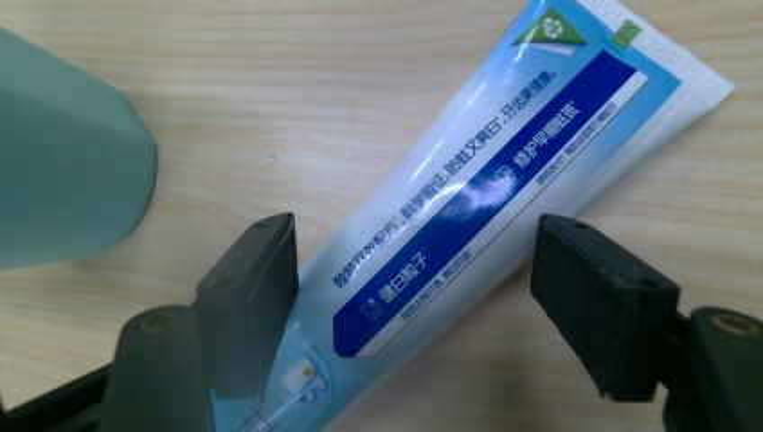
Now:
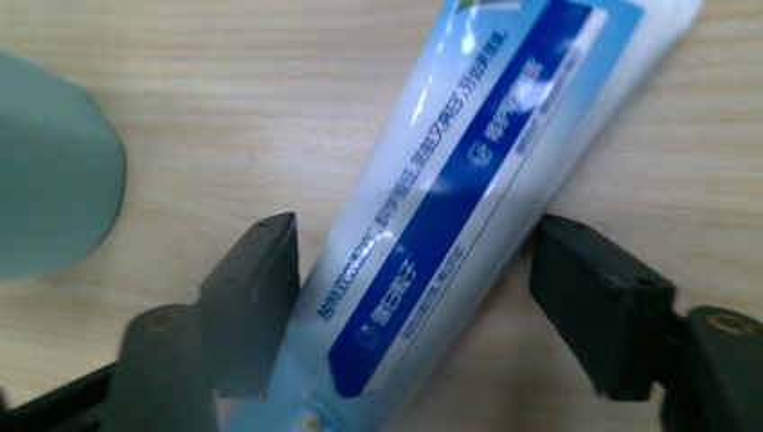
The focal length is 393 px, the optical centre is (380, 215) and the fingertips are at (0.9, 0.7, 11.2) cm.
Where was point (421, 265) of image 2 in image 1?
[431, 259]
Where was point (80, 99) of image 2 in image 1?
[118, 102]
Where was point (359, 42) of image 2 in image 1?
[373, 55]
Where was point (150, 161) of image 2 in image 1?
[179, 158]
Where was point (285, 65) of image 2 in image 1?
[306, 74]
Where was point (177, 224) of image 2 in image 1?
[202, 215]
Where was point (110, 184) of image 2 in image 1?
[141, 178]
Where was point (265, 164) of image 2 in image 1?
[285, 162]
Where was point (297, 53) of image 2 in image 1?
[318, 63]
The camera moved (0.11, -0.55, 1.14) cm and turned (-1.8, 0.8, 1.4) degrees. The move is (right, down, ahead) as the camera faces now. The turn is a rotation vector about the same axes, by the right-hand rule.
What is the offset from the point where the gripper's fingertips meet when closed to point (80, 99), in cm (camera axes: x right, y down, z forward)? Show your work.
Same point in image 1: (118, 102)
Lens distortion: small
With the camera's turn undone = (118, 102) rotated by (1.8, -0.8, -1.4) degrees = (105, 94)
Parallax in x = 105 − 80 = 25 px
Pixels from centre = 105 − 380 = -275 px
Depth = (focal length × move right − pixels from centre × move ahead) ÷ parallax = (393 × 0.11 − (-275) × 1.14) ÷ 25 = (43.23 − (-313.5)) ÷ 25 = 356.73 ÷ 25 = 14.3 cm
Right of the camera ≈ -11.1 cm
Down from the camera ≈ -4.3 cm
Offset = (right, down, depth) − fingertips = (-11.1, -4.3, 14.3) − (0.9, 0.7, 11.2) = (-12.0, -5.0, 3.1) cm
Would the fingertips close on that exact spot? no
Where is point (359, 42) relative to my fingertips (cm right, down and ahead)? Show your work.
Same point in image 1: (373, 55)
Lens distortion: small
With the camera's turn undone = (373, 55) rotated by (1.8, -0.8, -1.4) degrees = (363, 41)
Parallax in x = 363 − 359 = 4 px, too small to triangulate
Estimated depth ≈ 12.0 cm
Right of the camera = (x − centre x) × depth ÷ focal length = (359 − 380) × 12.0 ÷ 393 = -0.6 cm
Down from the camera = (y − centre y) × depth ÷ focal length = (42 − 215) × 12.0 ÷ 393 = -5.3 cm
Offset = (right, down, depth) − fingertips = (-0.6, -5.3, 12.0) − (0.9, 0.7, 11.2) = (-1.5, -6.0, 0.8) cm
Would the fingertips close on that exact spot? no
